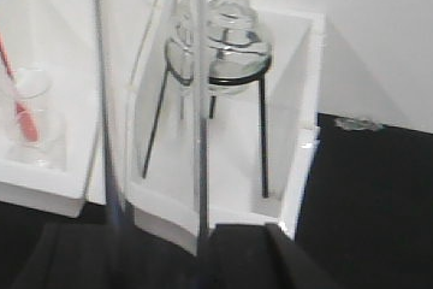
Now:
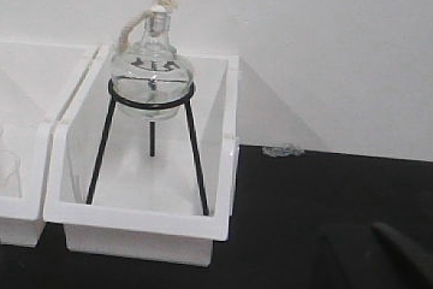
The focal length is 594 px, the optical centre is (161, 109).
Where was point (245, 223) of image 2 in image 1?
[312, 213]
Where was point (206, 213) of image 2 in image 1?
[266, 196]
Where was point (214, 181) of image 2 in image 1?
[285, 174]
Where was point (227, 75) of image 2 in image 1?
[309, 40]
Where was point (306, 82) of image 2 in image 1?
[399, 52]
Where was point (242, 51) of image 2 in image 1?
[328, 10]
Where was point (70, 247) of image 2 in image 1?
hidden
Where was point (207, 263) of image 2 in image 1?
hidden
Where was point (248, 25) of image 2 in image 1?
out of view
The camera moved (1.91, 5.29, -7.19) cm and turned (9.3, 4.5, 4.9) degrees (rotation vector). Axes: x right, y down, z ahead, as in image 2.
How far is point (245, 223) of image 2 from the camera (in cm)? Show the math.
Same point in image 1: (312, 213)
Lens distortion: small
Without the rotation = (312, 213) rotated by (-9.3, -4.5, -4.9) degrees = (281, 301)
Parallax in y = 301 - 223 = 78 px
Pixels from centre = 301 - 109 = 192 px
Depth = (focal length * move down - pixels from centre * move ahead) / parallax = (594 * 5.29 - 192 * (-7.19)) / 78 = (3142.26 - (-1380.48)) / 78 = 4522.74 / 78 = 58.0 cm
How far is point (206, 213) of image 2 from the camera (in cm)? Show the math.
Same point in image 1: (266, 196)
Lens distortion: small
Without the rotation = (266, 196) rotated by (-9.3, -4.5, -4.9) degrees = (233, 288)
Parallax in y = 288 - 213 = 75 px
Pixels from centre = 288 - 109 = 179 px
Depth = (focal length * move down - pixels from centre * move ahead) / parallax = (594 * 5.29 - 179 * (-7.19)) / 75 = (3142.26 - (-1287.01)) / 75 = 4429.27 / 75 = 59.1 cm
